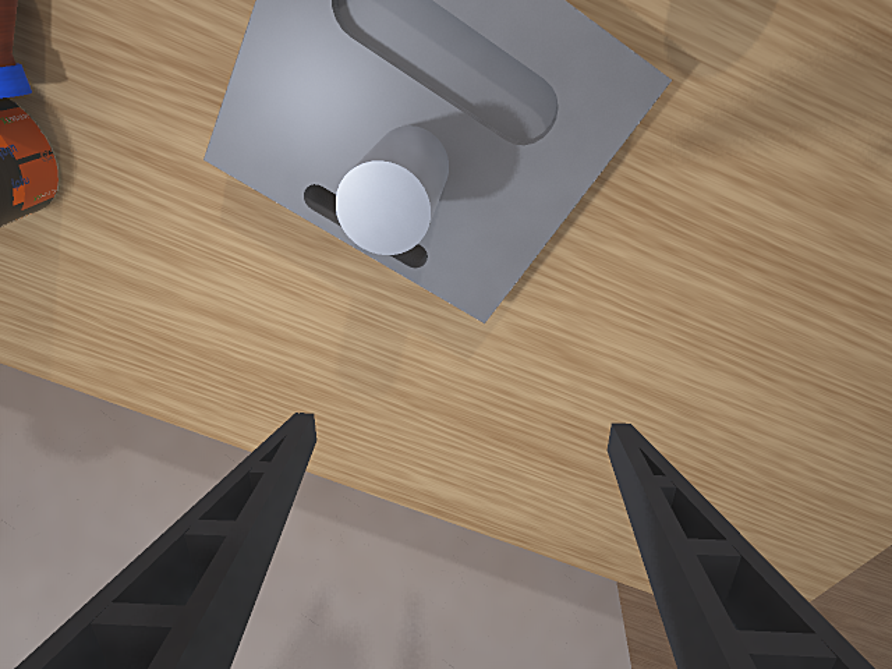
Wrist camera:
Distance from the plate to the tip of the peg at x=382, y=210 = 3 inches
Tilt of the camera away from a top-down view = 32°
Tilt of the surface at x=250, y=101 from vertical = 90°
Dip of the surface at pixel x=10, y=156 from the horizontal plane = 90°
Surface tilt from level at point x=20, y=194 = 90°
